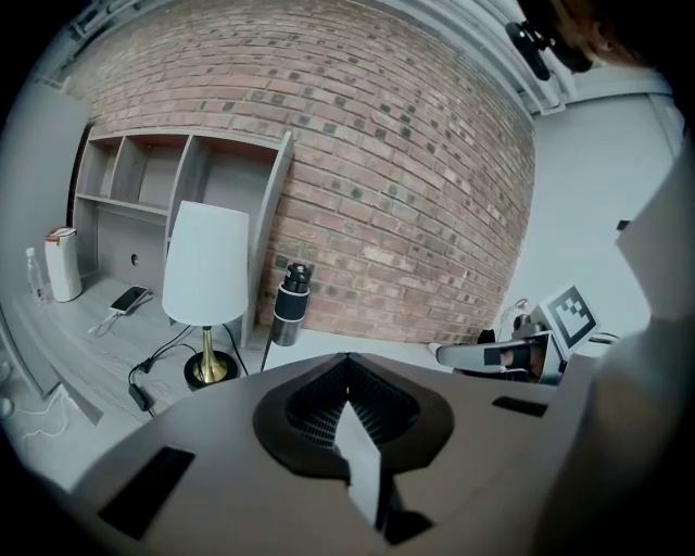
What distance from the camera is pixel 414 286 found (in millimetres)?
643

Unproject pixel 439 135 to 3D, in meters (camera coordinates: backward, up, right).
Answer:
(-0.485, 0.560, 0.369)

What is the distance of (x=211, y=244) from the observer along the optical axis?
19.5cm

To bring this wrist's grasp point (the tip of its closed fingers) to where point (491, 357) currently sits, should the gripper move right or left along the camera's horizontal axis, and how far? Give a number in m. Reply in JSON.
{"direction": "right", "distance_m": 0.144}

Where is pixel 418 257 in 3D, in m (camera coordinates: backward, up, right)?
(-0.611, 0.067, 0.281)

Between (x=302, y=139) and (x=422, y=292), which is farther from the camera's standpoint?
(x=422, y=292)

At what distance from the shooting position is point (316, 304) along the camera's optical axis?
1.889 feet

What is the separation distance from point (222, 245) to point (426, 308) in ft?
2.485

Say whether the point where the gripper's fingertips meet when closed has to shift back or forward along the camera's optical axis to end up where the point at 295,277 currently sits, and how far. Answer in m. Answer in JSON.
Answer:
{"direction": "forward", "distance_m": 0.312}

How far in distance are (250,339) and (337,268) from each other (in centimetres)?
36.9

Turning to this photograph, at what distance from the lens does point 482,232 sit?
0.656 meters

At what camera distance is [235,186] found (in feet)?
1.310

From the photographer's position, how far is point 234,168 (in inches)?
14.99

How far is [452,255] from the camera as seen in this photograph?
0.647 m

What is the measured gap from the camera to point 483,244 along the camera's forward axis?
2.223ft

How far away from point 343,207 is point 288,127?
1.048ft

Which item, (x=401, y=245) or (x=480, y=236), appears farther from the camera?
(x=480, y=236)

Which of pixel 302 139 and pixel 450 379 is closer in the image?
pixel 450 379

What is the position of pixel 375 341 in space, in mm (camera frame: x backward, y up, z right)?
(-662, -283, 120)

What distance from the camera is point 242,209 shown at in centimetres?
42.6

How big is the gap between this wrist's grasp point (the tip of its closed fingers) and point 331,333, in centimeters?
54.7

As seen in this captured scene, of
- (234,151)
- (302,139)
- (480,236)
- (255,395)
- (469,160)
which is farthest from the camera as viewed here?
(480,236)

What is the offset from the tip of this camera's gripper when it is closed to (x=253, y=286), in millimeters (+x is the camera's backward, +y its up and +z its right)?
(-301, 23, -262)

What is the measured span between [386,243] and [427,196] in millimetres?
250

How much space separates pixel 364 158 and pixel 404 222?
26.0cm

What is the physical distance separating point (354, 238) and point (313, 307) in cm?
28.5

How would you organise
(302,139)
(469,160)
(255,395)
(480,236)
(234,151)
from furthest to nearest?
(480,236)
(469,160)
(302,139)
(234,151)
(255,395)
